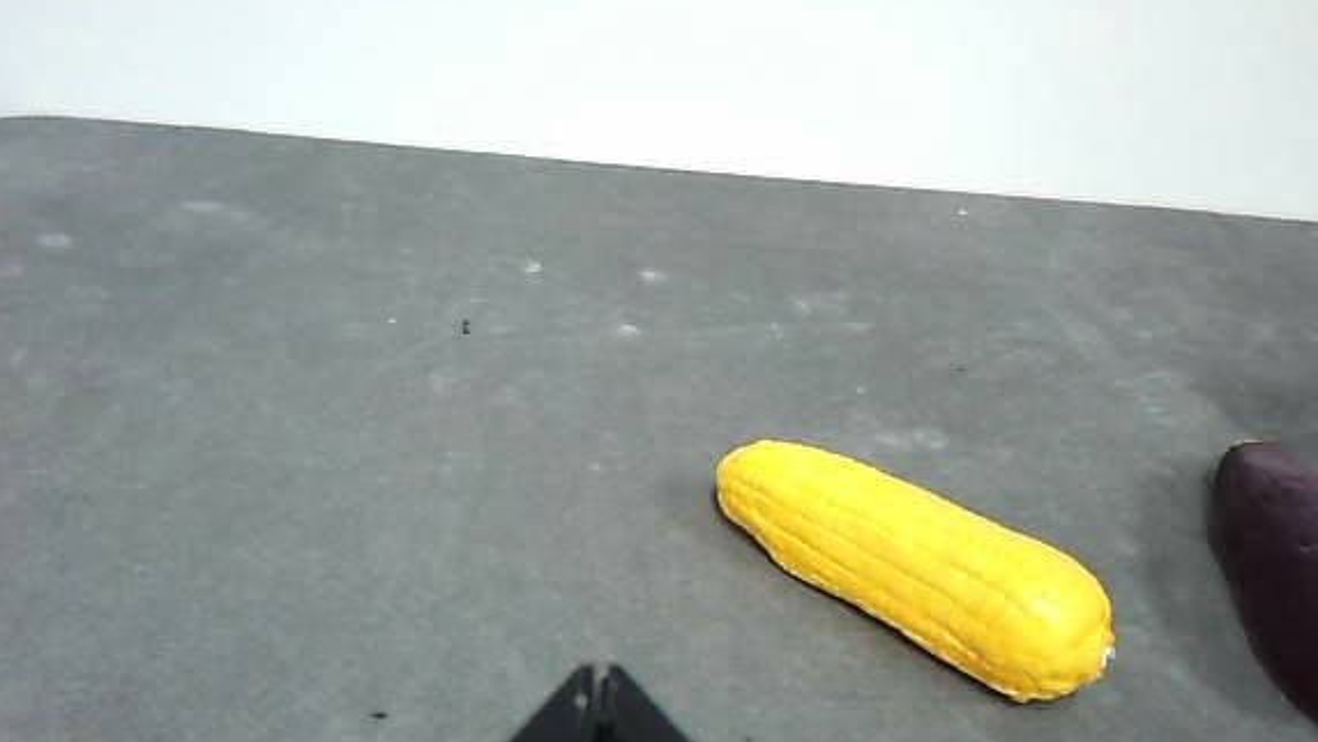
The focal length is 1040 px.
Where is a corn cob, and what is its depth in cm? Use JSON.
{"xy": [915, 565], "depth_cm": 30.9}
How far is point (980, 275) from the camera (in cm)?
58.3
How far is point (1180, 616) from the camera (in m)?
0.349
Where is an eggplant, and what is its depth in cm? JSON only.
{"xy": [1273, 561], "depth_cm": 34.5}
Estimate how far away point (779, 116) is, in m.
0.674
